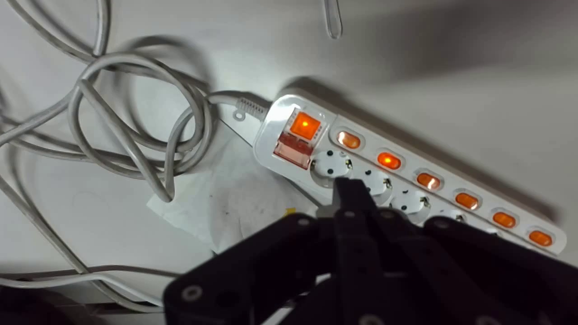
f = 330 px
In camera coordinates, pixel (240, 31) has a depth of 30.2 centimeters.
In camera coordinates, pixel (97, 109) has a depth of 29.1 centimeters.
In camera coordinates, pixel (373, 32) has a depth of 29.5 centimeters.
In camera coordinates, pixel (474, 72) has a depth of 30.3 centimeters.
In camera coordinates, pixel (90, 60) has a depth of 30.8 centimeters.
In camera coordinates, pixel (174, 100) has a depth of 33.2 centimeters.
